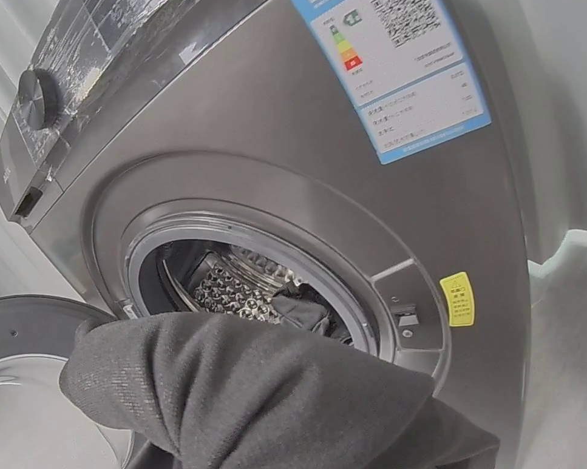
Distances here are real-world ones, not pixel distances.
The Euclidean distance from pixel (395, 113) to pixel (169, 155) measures 16.9 cm.
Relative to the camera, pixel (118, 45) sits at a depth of 17.6 cm.
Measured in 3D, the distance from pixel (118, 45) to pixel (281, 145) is 13.5 cm.
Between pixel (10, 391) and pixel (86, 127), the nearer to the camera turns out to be pixel (86, 127).
